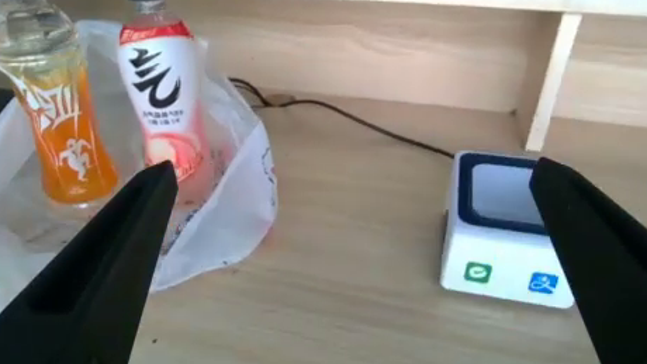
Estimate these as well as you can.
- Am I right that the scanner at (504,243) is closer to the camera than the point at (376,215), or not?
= Yes
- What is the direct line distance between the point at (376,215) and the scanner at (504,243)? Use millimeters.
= 135
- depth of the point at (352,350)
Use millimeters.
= 306
